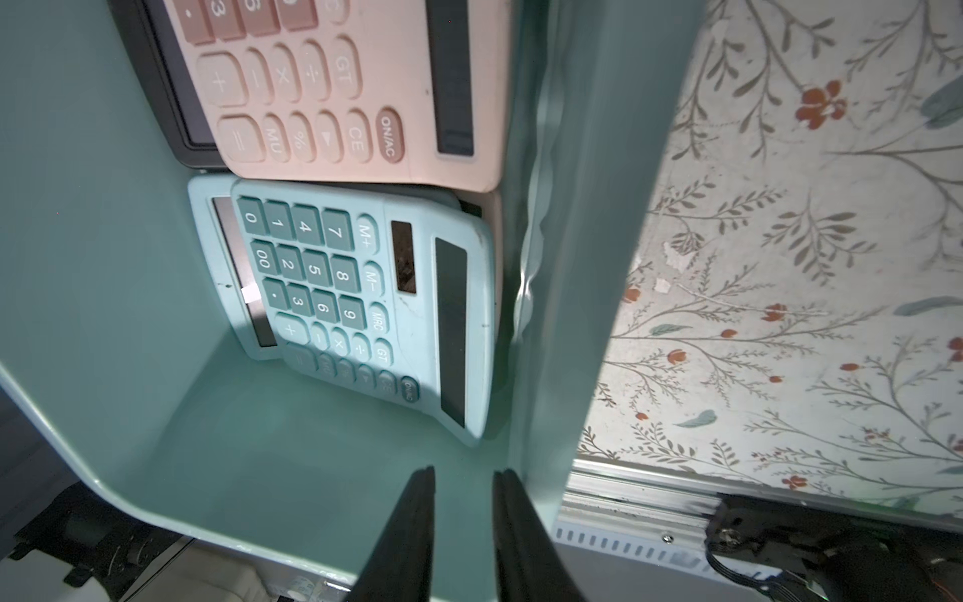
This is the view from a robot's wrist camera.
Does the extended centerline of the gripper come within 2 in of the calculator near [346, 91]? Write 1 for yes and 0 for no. 0
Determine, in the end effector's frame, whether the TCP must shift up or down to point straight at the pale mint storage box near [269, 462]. down
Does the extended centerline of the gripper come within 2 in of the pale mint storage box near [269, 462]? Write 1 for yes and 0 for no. 0
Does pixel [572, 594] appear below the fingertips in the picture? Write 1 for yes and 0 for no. 1
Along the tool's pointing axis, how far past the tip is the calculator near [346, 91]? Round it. about 8 cm
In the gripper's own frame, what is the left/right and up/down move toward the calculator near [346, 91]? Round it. left by 5 cm and up by 10 cm
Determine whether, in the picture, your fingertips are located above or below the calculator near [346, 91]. below
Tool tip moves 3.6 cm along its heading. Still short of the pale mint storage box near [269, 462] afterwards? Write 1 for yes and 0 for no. 1
